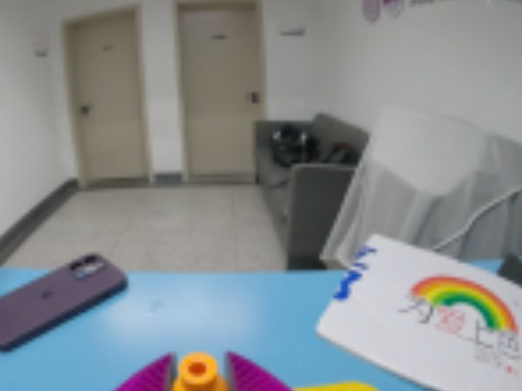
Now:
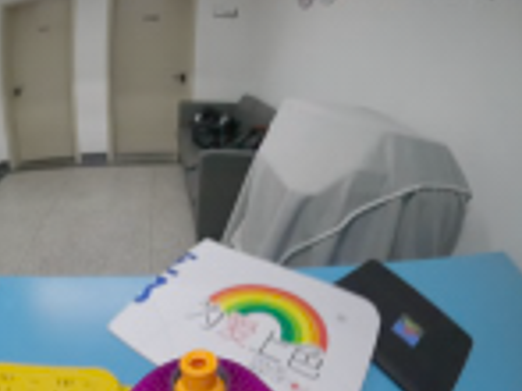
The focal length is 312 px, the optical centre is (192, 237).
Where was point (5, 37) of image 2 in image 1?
[69, 54]
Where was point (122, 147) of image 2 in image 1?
[197, 168]
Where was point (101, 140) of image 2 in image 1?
[176, 160]
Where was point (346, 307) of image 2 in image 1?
[514, 294]
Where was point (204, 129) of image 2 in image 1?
[284, 147]
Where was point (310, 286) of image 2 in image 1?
[483, 276]
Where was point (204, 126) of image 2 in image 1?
[284, 144]
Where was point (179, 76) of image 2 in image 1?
[251, 96]
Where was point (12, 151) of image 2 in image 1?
[81, 169]
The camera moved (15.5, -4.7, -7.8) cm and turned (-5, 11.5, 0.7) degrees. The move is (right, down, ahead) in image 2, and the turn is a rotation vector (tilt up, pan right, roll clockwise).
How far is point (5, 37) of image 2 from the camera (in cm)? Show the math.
In image 1: (69, 54)
Lens distortion: too large to triangulate
Depth ~ 247.8 cm
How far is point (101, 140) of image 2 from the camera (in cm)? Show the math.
In image 1: (176, 160)
Lens distortion: too large to triangulate
Depth ~ 330.9 cm
